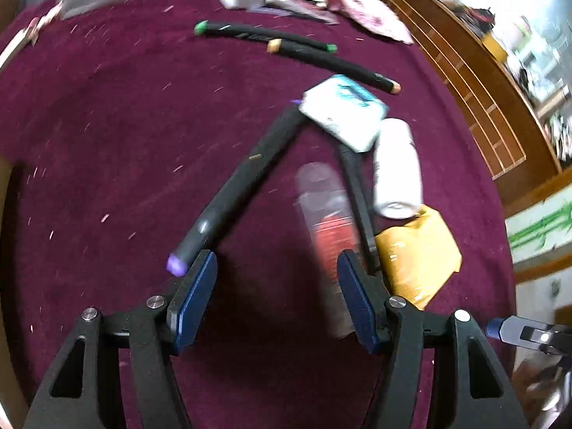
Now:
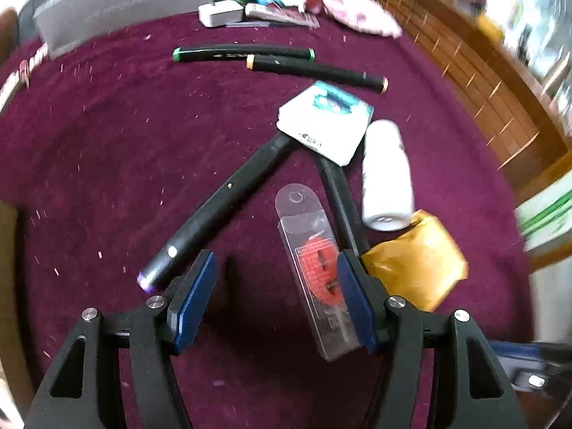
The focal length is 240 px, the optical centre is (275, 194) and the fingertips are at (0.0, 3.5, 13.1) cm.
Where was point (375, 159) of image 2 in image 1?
[387, 151]
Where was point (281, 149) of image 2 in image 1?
[301, 131]
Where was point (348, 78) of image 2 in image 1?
[363, 75]
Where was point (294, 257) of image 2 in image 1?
[312, 232]
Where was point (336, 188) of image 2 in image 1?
[352, 173]
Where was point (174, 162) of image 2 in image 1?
[191, 132]
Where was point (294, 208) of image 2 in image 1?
[315, 186]
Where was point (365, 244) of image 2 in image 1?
[377, 228]
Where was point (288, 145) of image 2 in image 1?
[308, 127]
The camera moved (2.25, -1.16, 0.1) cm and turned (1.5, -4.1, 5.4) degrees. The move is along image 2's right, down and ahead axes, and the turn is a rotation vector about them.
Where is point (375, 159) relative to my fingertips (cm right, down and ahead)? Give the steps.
Same point in image 1: (387, 151)
Lens distortion: too large to triangulate
Estimated depth ≈ 15.5 cm
Right of the camera ≈ 6.9 cm
Down from the camera ≈ -2.4 cm
From the fingertips = (right, down, depth) - fingertips = (6.9, -2.4, 15.5) - (0.0, 3.5, 13.1) = (6.9, -5.9, 2.4) cm
Between the fingers? no
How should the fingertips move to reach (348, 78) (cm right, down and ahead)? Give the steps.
Same point in image 1: (363, 75)
Lens distortion: too large to triangulate
Estimated depth ≈ 20.9 cm
Right of the camera ≈ 7.2 cm
Down from the camera ≈ -11.4 cm
From the fingertips = (right, down, depth) - fingertips = (7.2, -11.4, 20.9) - (0.0, 3.5, 13.1) = (7.2, -14.9, 7.8) cm
Between the fingers? no
